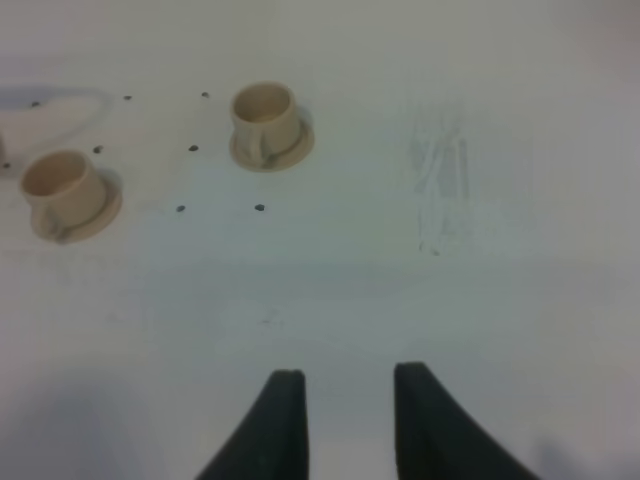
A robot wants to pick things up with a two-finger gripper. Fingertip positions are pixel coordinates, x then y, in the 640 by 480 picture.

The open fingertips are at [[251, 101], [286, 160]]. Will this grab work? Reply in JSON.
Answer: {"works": true}

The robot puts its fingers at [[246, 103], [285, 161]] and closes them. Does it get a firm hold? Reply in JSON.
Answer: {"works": true}

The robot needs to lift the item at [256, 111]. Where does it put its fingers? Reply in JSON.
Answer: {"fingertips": [[223, 140], [312, 117]]}

